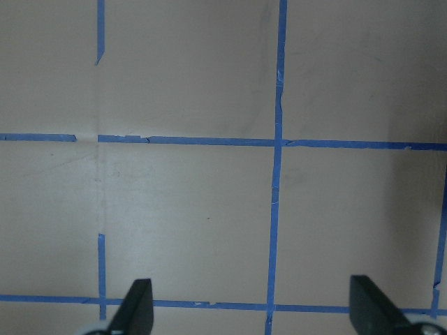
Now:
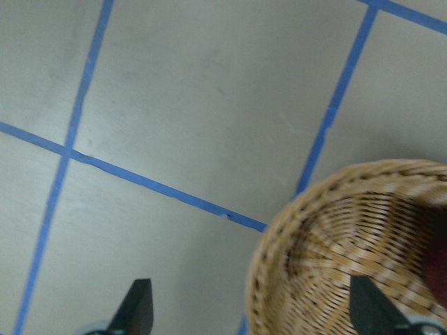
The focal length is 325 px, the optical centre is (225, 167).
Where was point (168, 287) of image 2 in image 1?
[380, 217]
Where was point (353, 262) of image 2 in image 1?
out of view
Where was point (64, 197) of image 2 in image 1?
[284, 177]
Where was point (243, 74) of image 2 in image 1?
[391, 43]
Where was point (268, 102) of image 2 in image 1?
[414, 56]
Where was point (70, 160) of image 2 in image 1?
[282, 147]
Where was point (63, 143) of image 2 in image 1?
[273, 137]
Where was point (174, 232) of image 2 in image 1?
[373, 174]
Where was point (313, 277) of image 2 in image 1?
out of view
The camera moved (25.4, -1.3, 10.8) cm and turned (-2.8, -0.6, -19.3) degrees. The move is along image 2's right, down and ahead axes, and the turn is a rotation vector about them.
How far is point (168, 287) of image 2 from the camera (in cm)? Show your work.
Same point in image 1: (380, 217)
Lens distortion: small
With the camera's turn undone = (380, 217) rotated by (2.8, 0.6, 19.3) degrees = (360, 250)
Disparity in x = 360 − 168 = 192 px
Pixels from centre = 360 − 225 = 135 px
Depth = (focal length × move right − pixels from centre × move ahead) / disparity = (325 × 25.4 − 135 × 10.8) / 192 = (8255 − 1458) / 192 = 6797 / 192 = 35.4 cm
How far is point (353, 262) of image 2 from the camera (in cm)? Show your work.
Same point in image 1: out of view, so can't triangulate
Depth ≈ 32.0 cm
